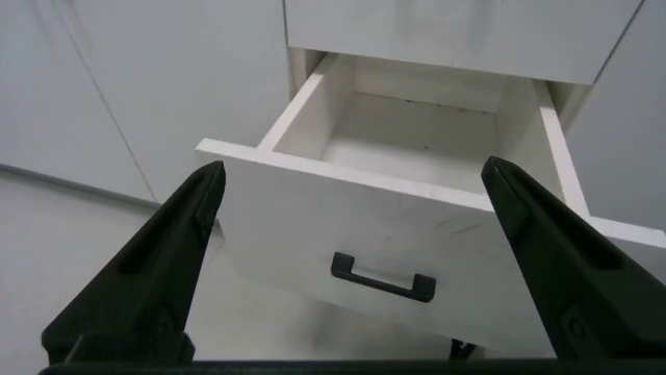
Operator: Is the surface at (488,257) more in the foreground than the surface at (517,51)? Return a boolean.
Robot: True
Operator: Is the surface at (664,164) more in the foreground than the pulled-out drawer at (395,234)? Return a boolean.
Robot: False
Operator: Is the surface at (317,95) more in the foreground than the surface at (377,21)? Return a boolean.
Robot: False
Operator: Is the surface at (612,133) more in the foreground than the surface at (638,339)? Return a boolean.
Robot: False
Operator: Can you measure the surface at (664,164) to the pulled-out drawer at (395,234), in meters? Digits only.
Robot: 0.381
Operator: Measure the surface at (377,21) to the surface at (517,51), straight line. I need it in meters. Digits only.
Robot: 0.162
